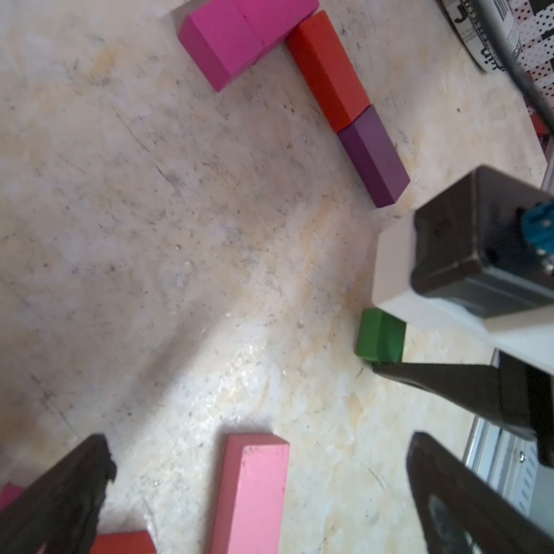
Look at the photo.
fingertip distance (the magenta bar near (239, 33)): 17 cm.
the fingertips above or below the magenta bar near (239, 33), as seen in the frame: Below.
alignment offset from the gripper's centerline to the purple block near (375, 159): Right 8 cm; up 6 cm.
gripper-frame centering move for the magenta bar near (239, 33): Left 1 cm; up 12 cm.
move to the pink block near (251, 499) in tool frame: Left 0 cm; down 6 cm; forward 2 cm.
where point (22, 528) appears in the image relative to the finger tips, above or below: Below.
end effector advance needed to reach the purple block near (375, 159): 15 cm.
